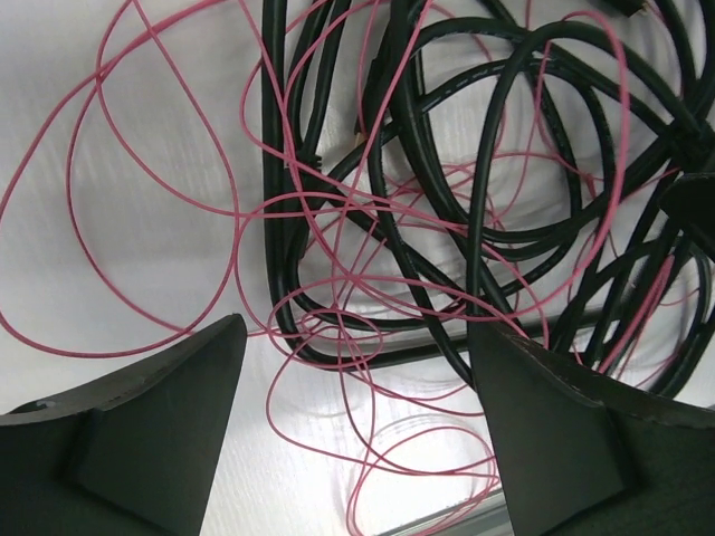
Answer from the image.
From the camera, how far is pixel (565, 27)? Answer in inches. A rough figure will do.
6 inches

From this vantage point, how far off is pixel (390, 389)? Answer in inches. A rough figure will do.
8 inches

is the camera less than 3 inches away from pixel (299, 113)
no

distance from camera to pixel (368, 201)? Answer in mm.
173 millimeters

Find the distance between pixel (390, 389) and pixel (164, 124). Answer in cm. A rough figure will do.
15 centimeters

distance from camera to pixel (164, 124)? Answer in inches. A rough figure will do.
6 inches

